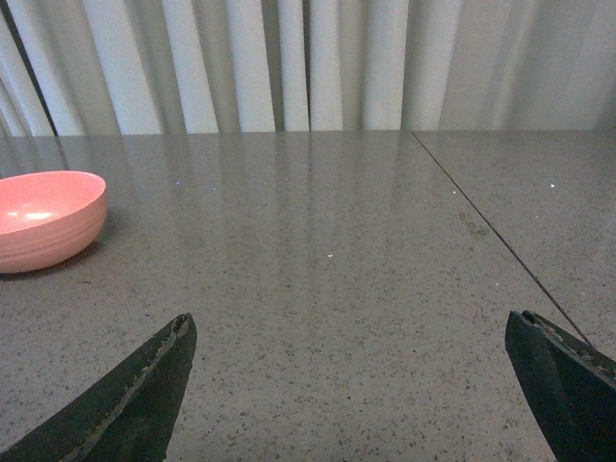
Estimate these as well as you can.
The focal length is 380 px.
- the bowl seen at (50, 233) distance to camera: 30.5 centimeters.
